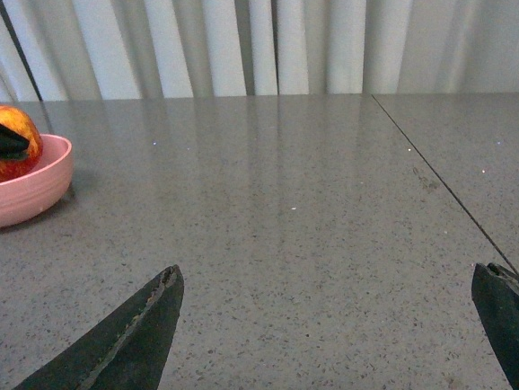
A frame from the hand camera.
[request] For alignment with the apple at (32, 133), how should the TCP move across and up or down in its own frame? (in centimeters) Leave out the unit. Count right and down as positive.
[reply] [-26.6, 5.7]
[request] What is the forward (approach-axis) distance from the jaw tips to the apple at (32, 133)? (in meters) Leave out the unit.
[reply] 0.262
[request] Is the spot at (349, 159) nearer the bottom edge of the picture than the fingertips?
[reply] no
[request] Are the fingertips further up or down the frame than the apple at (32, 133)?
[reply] down
